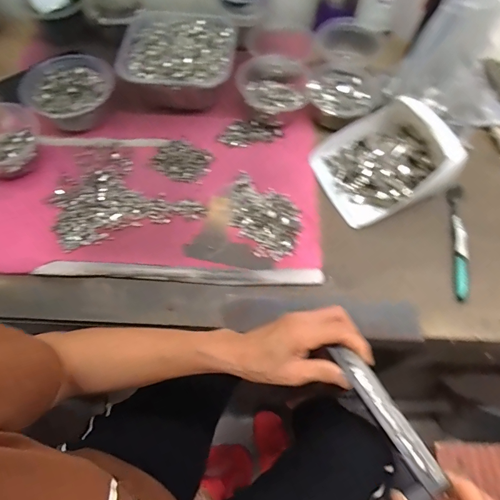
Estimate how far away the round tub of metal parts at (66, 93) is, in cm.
59.4
